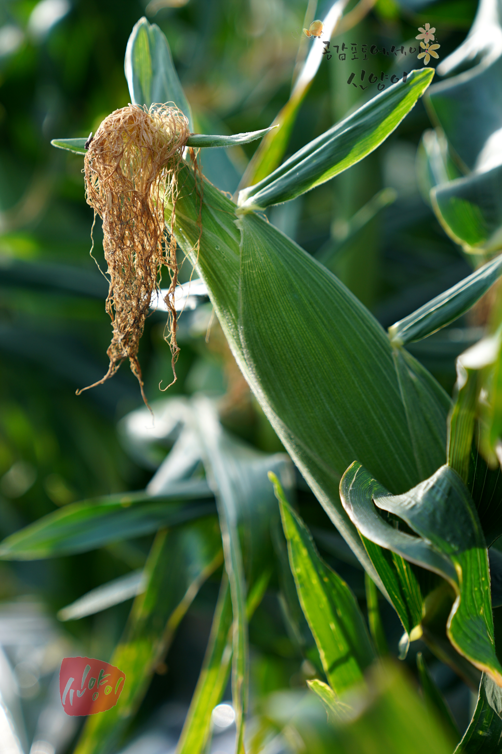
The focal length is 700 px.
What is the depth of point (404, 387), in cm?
31.2
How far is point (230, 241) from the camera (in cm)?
29.4
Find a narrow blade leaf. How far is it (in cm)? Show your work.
Location: (327, 604)
Opposite edges: (271, 473), (358, 681)
Apparent size = √((358 - 271)² + (681 - 473)²) = 225 px
Physical size ≈ 10.8 cm
Distance = focal length × physical size / apparent size = 700 × 10.8 / 225 = 33.6 cm
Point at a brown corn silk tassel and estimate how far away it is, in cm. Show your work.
Location: (136, 218)
Opposite edges: (139, 107), (143, 399)
Apparent size = √((143 - 139)² + (399 - 107)²) = 292 px
Physical size ≈ 12.8 cm
Distance = focal length × physical size / apparent size = 700 × 12.8 / 292 = 30.7 cm
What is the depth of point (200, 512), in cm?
46.3
